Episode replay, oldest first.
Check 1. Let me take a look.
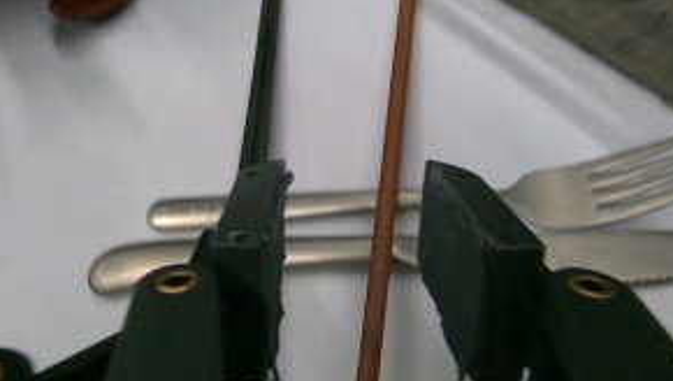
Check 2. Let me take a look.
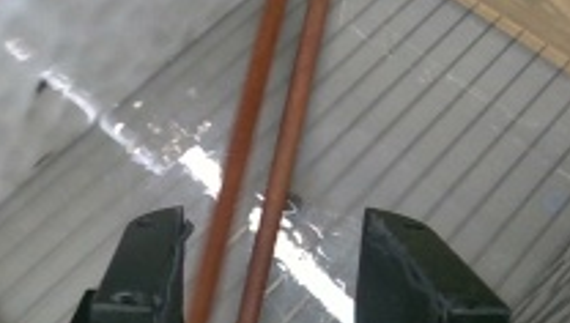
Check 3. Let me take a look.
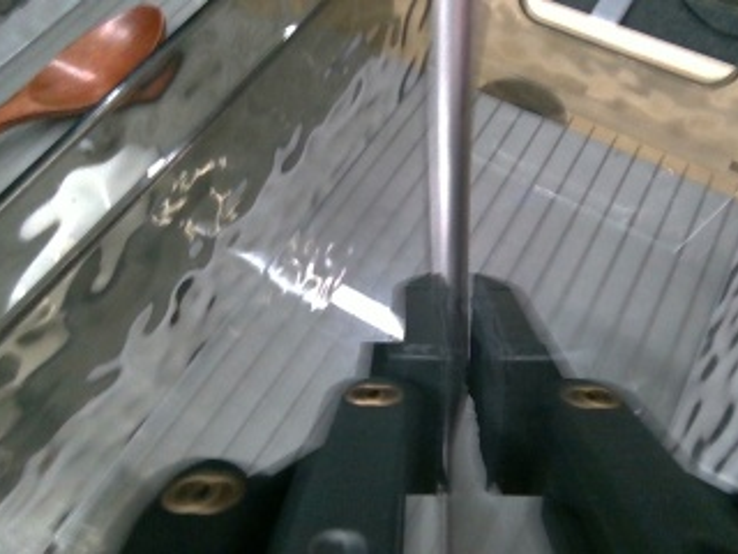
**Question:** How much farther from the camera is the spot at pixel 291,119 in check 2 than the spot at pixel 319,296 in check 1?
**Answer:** 4.9cm

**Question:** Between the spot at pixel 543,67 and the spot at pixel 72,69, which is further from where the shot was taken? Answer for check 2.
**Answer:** the spot at pixel 543,67

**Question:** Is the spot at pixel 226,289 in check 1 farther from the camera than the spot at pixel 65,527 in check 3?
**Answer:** no

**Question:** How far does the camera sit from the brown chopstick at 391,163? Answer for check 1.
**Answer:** around 18.0cm

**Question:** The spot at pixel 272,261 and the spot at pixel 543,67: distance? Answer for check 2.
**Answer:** around 12.6cm

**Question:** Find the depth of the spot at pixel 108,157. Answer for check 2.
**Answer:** around 20.8cm

